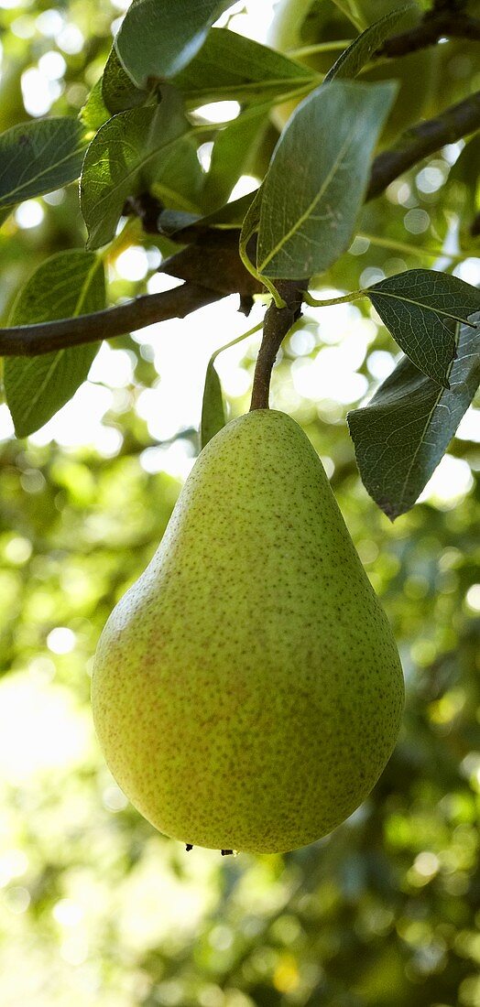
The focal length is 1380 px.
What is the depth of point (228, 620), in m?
0.32
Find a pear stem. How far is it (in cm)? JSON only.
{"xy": [276, 338], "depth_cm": 35.3}
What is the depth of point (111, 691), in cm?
33.5
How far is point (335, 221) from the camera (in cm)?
27.5
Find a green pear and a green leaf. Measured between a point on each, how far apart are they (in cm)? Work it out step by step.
Green pear: pixel (250, 656), depth ≈ 31.3 cm
Green leaf: pixel (320, 178), depth ≈ 27.5 cm
Gap across the image ≈ 10.1 cm
Depth gap = 31.3 - 27.5 = 3.8 cm
Straight-line distance = sqrt(gap across the image^2 + depth gap^2) = sqrt(10.1^2 + 3.8^2) = 10.8 cm
